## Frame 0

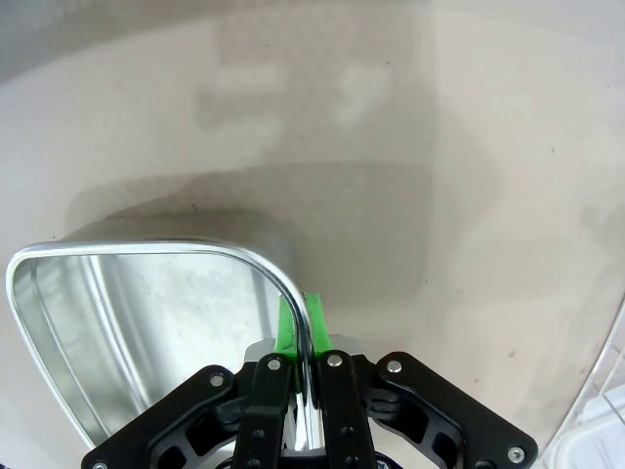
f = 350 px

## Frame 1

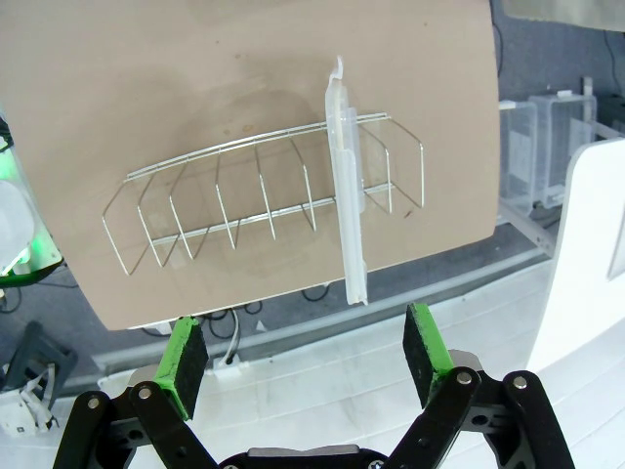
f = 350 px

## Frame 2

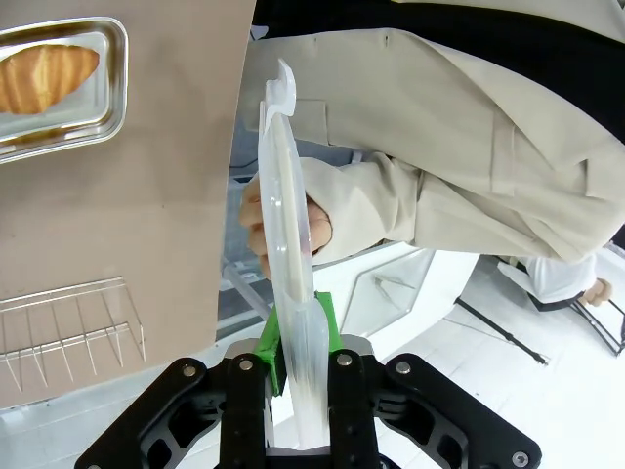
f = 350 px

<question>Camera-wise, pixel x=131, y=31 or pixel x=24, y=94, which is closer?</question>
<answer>pixel x=24, y=94</answer>
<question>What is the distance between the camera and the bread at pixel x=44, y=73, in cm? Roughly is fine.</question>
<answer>24</answer>
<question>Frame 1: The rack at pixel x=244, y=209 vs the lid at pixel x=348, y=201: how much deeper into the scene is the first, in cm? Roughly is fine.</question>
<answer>16</answer>
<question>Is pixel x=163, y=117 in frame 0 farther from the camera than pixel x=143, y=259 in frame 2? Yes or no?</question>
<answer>No.</answer>
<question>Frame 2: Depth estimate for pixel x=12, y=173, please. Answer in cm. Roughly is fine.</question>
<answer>28</answer>
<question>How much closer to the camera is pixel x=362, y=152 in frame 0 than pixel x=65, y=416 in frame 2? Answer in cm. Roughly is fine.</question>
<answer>106</answer>
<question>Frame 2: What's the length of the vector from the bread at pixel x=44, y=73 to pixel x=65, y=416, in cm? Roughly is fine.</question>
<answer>162</answer>
